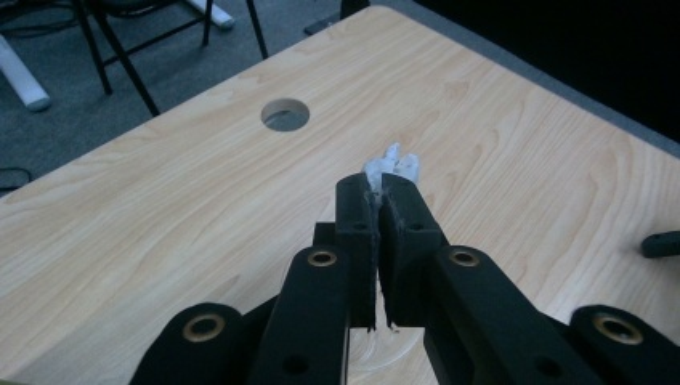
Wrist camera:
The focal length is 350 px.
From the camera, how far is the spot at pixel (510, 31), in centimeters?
67.7 centimeters from the camera.
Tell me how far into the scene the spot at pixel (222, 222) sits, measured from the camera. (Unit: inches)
Depth: 11.3 inches.
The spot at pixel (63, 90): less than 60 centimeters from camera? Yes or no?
No.
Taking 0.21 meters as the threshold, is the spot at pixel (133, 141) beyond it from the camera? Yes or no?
Yes.
